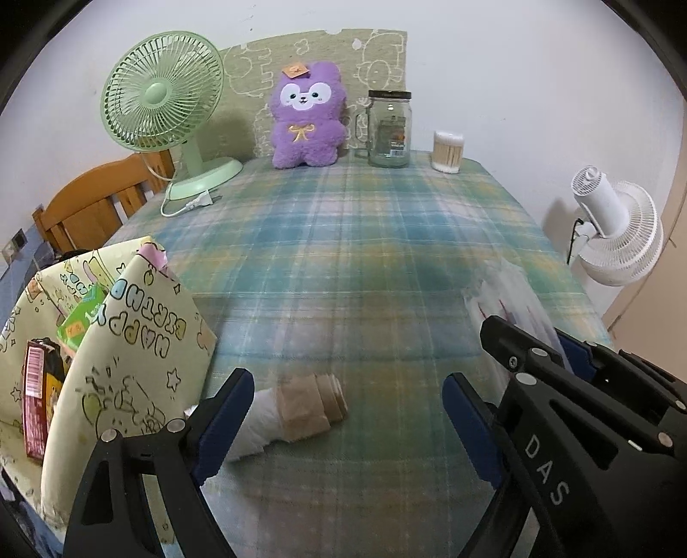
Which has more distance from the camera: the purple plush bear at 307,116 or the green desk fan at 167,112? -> The purple plush bear
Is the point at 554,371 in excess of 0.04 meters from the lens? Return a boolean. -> True
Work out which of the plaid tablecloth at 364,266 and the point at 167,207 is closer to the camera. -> The plaid tablecloth at 364,266
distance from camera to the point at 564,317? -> Around 0.182 meters
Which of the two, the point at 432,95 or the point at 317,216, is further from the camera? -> The point at 432,95
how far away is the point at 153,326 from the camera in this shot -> Around 0.107 meters
